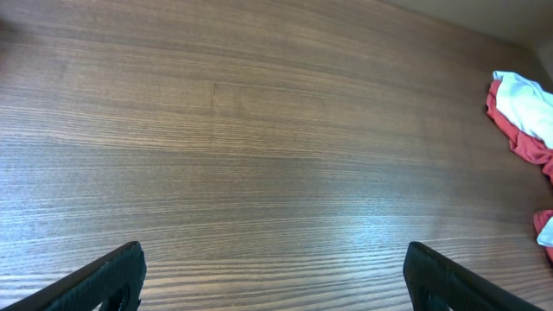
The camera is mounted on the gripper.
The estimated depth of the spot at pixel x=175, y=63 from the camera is 36.2 centimetres.
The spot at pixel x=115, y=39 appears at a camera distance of 34.4 centimetres.
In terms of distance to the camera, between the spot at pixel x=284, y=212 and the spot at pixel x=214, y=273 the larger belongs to the spot at pixel x=284, y=212.
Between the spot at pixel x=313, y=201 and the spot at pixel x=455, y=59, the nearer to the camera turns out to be the spot at pixel x=313, y=201.
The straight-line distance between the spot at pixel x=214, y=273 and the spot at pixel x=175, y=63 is 26.1 centimetres.
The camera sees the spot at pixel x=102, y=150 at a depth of 29.1 centimetres.
